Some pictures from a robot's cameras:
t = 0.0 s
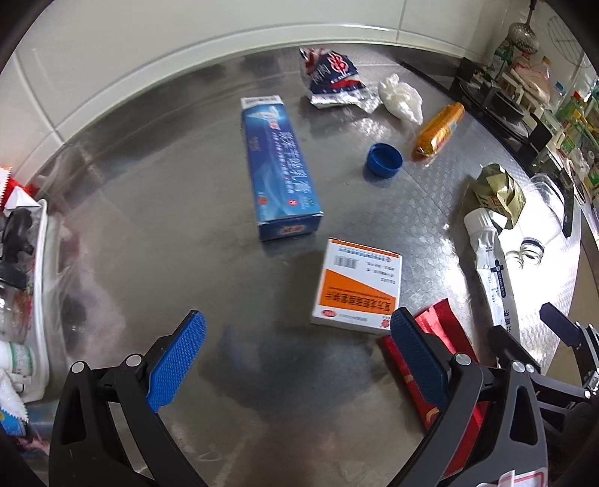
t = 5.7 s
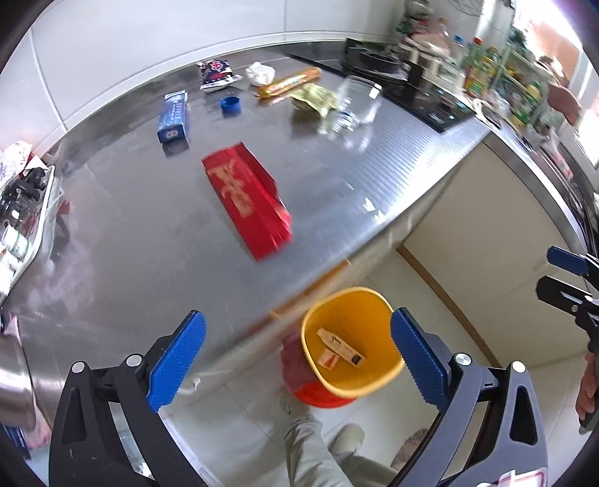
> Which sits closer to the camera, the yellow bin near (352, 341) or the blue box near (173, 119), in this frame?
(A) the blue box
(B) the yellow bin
A
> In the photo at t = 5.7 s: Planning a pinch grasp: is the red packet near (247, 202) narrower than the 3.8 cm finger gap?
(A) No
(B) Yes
A
